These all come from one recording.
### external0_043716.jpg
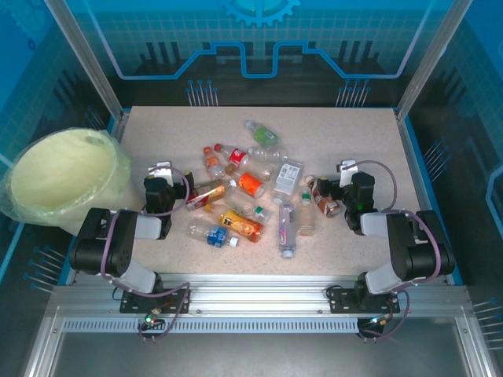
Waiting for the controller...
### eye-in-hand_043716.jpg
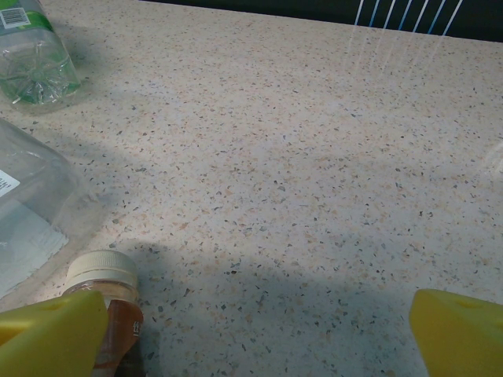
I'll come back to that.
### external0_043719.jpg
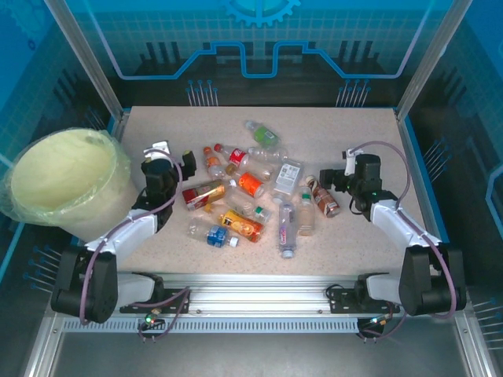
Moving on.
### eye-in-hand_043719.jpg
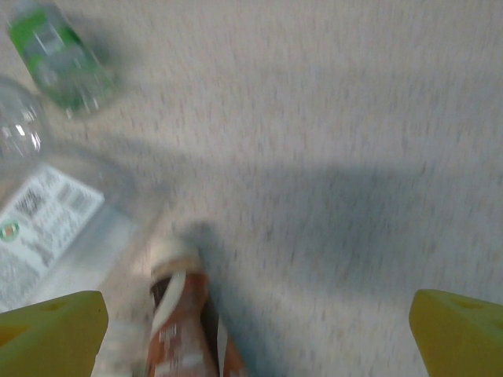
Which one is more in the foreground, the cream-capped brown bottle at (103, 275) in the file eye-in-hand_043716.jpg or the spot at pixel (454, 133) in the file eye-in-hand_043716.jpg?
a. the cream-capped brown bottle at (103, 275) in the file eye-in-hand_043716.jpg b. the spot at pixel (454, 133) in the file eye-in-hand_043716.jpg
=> a
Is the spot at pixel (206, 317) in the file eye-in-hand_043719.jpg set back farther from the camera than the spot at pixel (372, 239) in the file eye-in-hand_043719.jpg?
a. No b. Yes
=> a
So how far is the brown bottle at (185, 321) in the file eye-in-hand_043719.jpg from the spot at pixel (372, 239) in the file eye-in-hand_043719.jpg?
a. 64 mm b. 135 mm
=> b
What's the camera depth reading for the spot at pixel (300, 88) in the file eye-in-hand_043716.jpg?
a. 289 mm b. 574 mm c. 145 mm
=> a
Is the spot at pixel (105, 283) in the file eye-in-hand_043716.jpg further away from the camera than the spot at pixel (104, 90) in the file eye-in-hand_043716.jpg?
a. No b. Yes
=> a
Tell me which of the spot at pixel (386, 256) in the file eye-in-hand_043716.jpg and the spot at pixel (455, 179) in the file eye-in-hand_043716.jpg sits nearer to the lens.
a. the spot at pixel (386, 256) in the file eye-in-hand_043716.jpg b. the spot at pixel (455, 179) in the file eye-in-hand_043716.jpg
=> a
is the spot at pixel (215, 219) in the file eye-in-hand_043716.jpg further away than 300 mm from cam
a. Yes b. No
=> b
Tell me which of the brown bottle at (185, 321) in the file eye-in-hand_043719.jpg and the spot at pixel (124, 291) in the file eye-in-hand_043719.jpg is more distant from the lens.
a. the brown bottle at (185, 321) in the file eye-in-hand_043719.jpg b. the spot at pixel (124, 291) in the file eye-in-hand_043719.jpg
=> b
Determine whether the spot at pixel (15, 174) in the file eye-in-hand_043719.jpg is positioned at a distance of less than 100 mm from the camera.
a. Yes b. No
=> b
